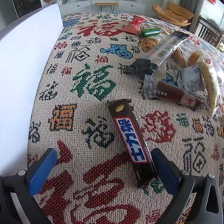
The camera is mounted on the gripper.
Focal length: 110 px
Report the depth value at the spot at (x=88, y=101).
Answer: About 137 millimetres.
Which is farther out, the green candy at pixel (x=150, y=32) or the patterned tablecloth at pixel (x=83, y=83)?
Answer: The green candy.
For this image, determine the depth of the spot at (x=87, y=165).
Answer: About 103 millimetres.
